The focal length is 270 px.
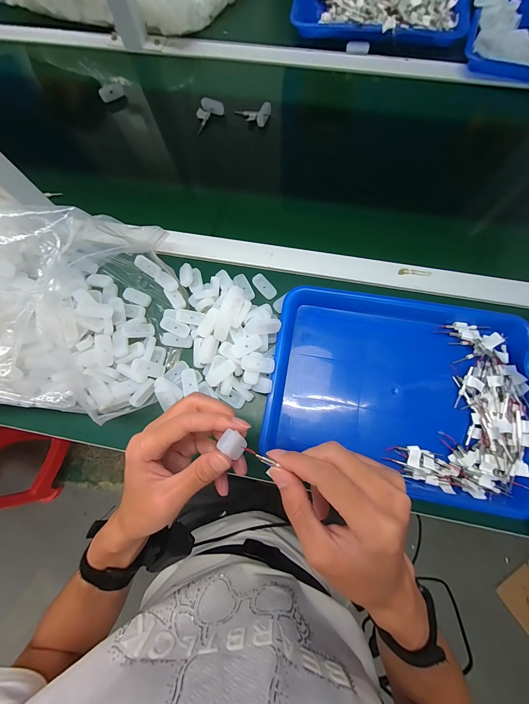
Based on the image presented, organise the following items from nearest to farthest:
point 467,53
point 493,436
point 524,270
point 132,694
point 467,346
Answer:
point 132,694
point 493,436
point 467,346
point 467,53
point 524,270

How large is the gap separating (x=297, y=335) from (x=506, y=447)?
28.2 centimetres

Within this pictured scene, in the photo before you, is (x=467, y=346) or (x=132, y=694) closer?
(x=132, y=694)

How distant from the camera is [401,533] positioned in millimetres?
170

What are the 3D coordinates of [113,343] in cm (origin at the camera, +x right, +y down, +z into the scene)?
(-20.1, -1.2, 36.5)

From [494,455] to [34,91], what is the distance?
1.643 m

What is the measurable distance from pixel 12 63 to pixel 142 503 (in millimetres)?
1436

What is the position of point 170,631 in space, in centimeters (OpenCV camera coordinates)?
(-9.5, 28.1, 27.4)

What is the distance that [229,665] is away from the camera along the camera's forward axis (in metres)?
0.231

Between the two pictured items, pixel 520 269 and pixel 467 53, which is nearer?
pixel 467 53

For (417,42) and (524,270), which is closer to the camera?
(417,42)

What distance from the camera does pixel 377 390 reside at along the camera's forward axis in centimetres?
36.3

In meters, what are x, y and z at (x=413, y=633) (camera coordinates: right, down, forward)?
(0.116, 0.220, 0.212)

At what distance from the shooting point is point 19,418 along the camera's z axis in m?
0.395

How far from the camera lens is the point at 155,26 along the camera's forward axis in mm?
545

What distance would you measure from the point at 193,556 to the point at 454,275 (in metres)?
0.575

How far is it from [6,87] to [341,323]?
4.469ft

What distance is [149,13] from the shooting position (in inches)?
20.59

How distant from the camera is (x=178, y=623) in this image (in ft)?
0.927

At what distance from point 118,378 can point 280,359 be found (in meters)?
0.221

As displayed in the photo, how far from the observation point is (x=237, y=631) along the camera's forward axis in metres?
0.267

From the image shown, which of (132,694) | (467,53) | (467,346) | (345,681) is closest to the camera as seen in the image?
(132,694)

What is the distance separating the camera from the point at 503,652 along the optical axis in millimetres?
766
